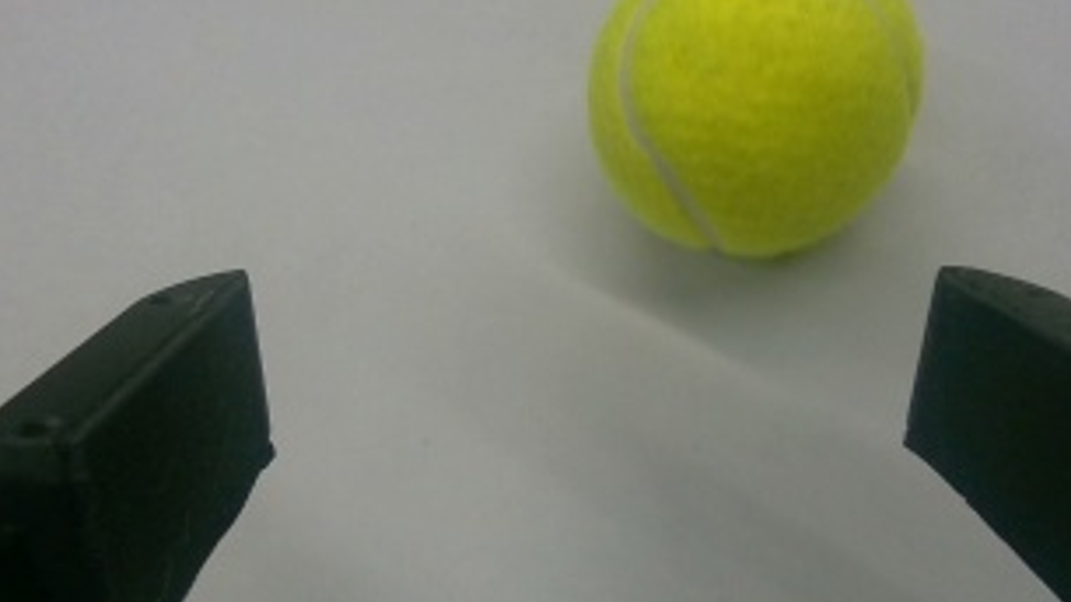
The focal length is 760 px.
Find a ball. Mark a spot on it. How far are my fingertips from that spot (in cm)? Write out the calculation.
Where the fingertips would meet: pixel (594, 365), depth ≈ 11.2 cm
Ball: pixel (757, 89), depth ≈ 12.9 cm
Forward = object depth - fingertip depth = 12.9 - 11.2 = 1.7 cm
Right of the fingertips ≈ 2.9 cm
Down from the fingertips ≈ -4.6 cm
Total distance = √(forward² + right² + down²) = √(1.7² + 2.9² + (-4.6)²) = 5.7 cm
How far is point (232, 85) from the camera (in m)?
0.24
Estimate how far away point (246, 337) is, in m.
0.09
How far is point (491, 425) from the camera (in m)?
0.17
